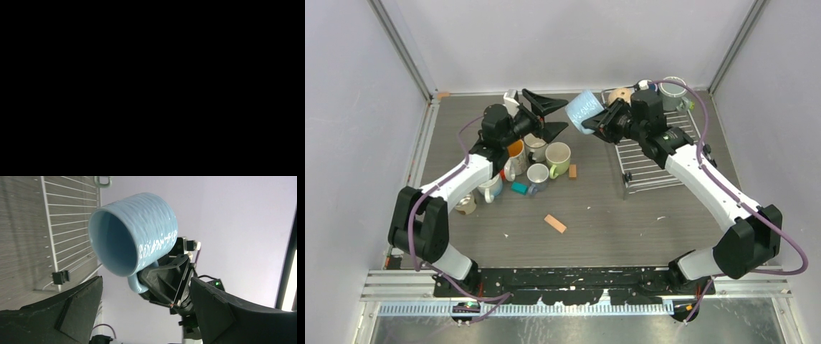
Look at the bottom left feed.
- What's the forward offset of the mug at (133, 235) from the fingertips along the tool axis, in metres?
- Approx. 0.041 metres.
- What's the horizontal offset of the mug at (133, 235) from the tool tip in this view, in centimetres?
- Left 1.4 centimetres.
